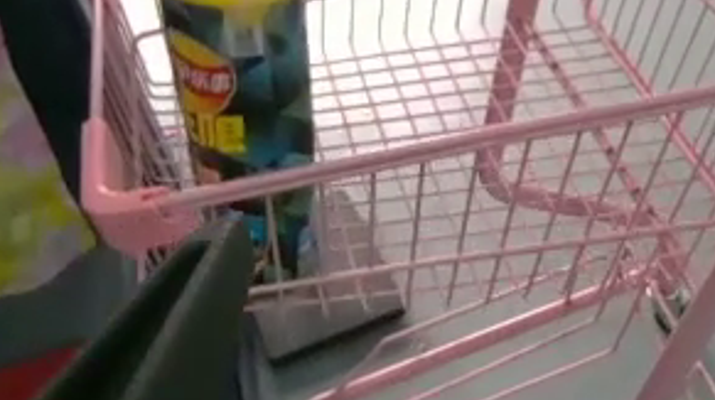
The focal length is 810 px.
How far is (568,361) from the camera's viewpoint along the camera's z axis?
1.14 metres

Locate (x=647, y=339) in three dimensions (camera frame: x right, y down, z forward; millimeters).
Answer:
(430, 208, 1143)

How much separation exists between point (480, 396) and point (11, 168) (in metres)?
0.71

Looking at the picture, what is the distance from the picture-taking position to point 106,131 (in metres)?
0.46

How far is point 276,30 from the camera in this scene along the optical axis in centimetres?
39.2

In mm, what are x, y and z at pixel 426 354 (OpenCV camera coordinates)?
(95, 215, 1106)

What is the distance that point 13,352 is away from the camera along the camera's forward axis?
2.102ft

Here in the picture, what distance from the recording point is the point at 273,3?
38.2cm

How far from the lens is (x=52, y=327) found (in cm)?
65.0

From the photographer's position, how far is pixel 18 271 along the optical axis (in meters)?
0.67

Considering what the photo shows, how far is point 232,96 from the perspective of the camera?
0.41 meters

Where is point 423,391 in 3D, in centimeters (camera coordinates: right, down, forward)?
(9.3, 27.2, 112.6)

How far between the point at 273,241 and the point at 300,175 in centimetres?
7.1

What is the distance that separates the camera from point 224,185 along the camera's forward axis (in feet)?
1.34
